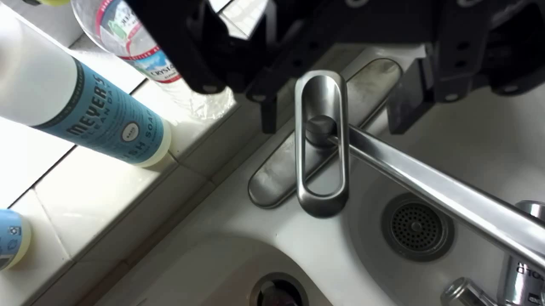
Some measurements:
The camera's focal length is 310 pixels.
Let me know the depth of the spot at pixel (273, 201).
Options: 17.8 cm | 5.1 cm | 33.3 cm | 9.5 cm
33.3 cm
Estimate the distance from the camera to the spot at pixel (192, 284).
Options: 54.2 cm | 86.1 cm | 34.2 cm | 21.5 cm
34.2 cm
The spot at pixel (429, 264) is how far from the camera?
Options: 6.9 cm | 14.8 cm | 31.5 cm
31.5 cm
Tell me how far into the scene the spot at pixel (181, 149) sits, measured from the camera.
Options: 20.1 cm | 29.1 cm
29.1 cm
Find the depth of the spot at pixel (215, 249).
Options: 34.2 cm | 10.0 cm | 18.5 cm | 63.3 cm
34.2 cm
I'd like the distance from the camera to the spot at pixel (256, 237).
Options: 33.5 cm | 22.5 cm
33.5 cm
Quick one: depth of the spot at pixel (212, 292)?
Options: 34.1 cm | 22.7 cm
34.1 cm
